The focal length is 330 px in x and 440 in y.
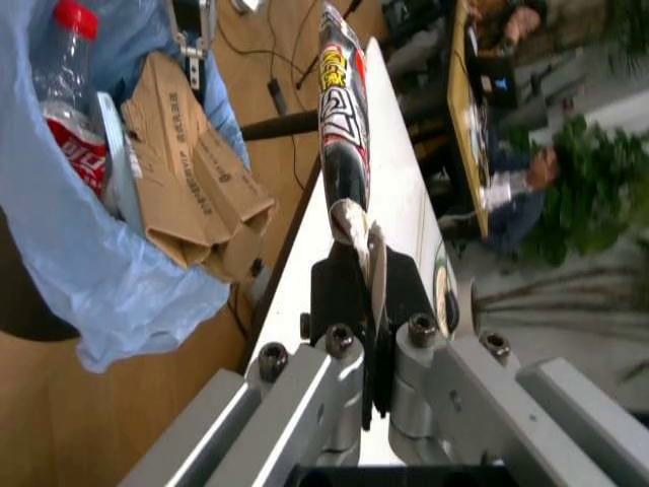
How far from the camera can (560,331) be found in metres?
2.51

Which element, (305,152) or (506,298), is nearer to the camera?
(305,152)

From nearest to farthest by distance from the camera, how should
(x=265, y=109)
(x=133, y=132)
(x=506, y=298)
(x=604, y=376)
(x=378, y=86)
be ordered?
(x=133, y=132) < (x=378, y=86) < (x=265, y=109) < (x=604, y=376) < (x=506, y=298)

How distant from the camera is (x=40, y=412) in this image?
32.35 inches

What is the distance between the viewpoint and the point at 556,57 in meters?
3.09

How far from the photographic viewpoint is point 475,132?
1.89 meters

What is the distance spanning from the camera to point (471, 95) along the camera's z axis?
1.92 metres

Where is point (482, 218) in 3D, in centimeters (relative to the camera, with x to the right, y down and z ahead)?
(95.7, -11.9, 194.2)

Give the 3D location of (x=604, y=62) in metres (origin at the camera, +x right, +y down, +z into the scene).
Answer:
(2.445, -1.180, 2.802)

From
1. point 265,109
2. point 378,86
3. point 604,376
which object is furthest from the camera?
point 604,376

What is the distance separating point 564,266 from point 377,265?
3.12 m

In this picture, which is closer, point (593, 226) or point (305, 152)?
point (305, 152)

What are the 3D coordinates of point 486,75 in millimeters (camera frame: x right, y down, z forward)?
(955, -736, 1886)

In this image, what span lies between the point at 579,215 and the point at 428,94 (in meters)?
1.50

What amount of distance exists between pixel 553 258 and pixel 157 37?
120.42 inches

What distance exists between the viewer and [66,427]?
33.90 inches

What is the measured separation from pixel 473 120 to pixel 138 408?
6.241 ft

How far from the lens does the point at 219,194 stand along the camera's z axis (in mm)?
310

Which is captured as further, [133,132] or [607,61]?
[607,61]

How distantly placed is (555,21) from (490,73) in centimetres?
177.8

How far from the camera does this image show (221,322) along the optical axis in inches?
50.33

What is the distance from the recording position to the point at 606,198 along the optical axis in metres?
2.28

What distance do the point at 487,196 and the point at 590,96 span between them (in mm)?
1720
